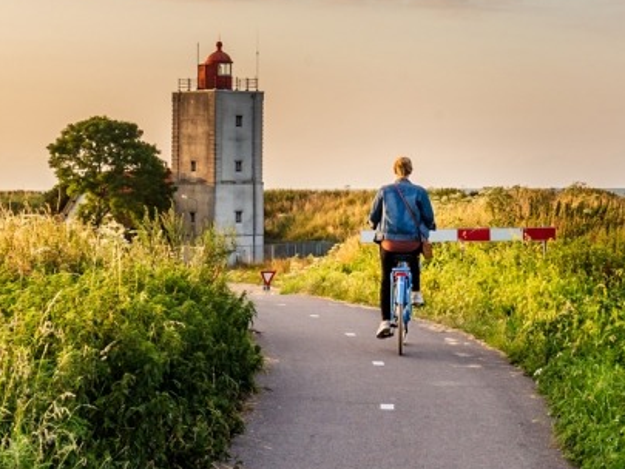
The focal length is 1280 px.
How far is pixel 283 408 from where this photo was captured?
11.0 m

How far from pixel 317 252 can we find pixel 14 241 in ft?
169

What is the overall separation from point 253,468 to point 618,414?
9.36ft

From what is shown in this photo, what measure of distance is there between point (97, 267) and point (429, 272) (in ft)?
27.5

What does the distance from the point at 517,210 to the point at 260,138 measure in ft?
125

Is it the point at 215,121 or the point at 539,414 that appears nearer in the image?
the point at 539,414

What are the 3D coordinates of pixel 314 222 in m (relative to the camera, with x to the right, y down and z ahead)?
(0.14, -0.68, 75.56)

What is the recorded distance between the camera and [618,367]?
1115cm

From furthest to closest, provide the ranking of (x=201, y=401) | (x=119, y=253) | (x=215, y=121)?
(x=215, y=121)
(x=119, y=253)
(x=201, y=401)

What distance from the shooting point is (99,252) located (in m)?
13.2

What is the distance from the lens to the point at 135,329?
30.1 feet

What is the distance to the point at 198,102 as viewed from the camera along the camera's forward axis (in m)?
61.7

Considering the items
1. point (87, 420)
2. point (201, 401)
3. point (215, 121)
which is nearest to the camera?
point (87, 420)

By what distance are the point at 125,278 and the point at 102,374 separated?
145 inches

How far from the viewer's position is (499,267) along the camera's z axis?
62.4ft

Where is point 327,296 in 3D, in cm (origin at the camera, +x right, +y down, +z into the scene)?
(28, 107, 2190)

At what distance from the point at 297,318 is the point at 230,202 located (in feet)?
149

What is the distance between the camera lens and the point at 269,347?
14.4 m

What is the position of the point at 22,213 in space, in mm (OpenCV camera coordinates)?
(-3392, -243, 15381)

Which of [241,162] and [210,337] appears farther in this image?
[241,162]

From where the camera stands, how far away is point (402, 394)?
11.7 m

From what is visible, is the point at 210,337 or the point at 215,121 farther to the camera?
the point at 215,121

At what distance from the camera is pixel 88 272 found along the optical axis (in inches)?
492
